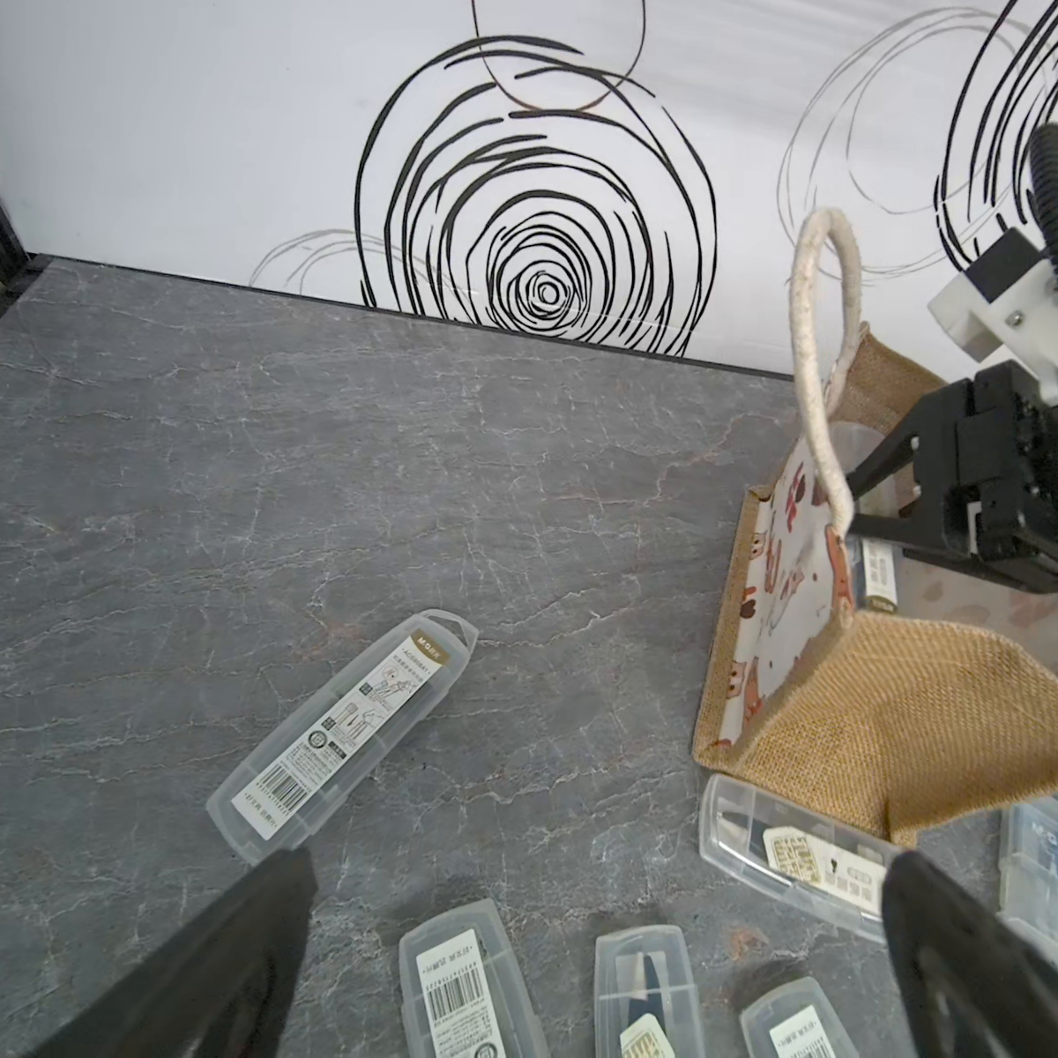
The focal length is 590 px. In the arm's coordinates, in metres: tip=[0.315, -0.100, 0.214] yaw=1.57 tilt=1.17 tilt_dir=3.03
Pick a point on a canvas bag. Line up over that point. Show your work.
Canvas bag: at (898, 721)
Spot straight below the gripper: (487, 980)
Offset right in the image ≈ 0.176 m
Offset up in the image ≈ 0.090 m
Image right, in the arm's axes = (cos(yaw), sin(yaw)) = (cos(1.57), sin(1.57)) = (0.001, 1.000)
Image up, in the arm's axes = (-sin(yaw), cos(yaw)) = (-1.000, 0.001)
Move = offset right × image right + offset up × image up = 0.176 × (0.001, 1.000) + 0.090 × (-1.000, 0.001) = (-0.090, 0.176) m
Target = tip + move = (0.315, -0.100) + (-0.090, 0.176) = (0.225, 0.076) m
Length of the move = √((-0.090)² + 0.176²) = 0.198 m
Already lined up (within 0.02 m)? 0.198 ≥ 0.02, so no
